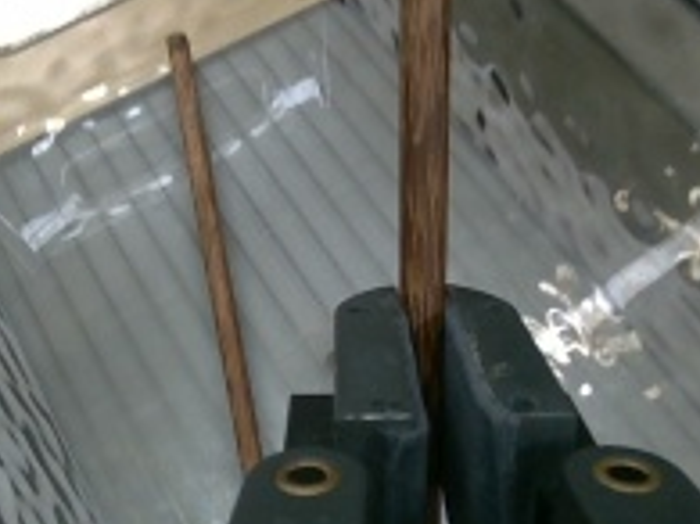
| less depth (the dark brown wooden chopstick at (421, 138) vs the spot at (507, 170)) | The dark brown wooden chopstick at (421, 138). |
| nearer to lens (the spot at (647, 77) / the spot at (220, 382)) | The spot at (647, 77). |
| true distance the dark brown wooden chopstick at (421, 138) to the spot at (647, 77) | 101 mm. |
